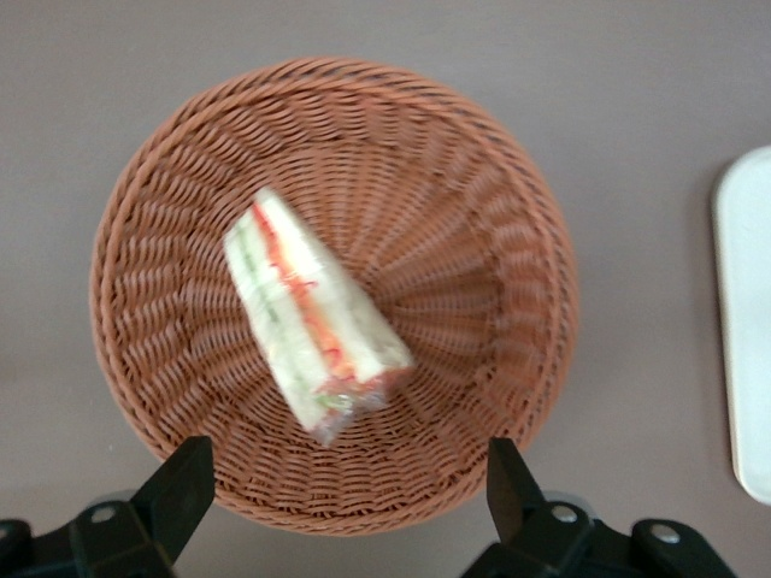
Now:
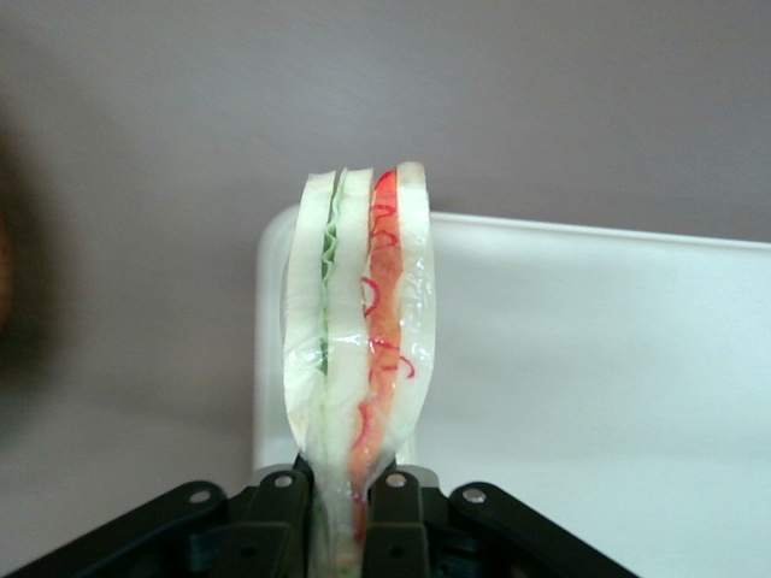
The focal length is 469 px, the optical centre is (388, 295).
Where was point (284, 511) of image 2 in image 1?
on the gripper
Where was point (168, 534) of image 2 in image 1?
on the gripper
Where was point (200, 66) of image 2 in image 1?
[634, 76]
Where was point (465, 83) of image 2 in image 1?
out of view
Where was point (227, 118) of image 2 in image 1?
[659, 109]
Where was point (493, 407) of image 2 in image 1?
out of view
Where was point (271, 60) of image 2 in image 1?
[688, 54]
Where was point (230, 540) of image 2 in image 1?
on the gripper
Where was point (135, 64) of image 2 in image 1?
[585, 89]
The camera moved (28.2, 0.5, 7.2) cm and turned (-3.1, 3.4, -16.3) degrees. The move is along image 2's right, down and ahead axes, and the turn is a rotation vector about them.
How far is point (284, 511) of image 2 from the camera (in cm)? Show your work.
In image 1: it moves with the camera, so can't triangulate
Estimated depth ~ 10.5 cm
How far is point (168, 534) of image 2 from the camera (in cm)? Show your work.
In image 1: it moves with the camera, so can't triangulate
Estimated depth ~ 9.7 cm
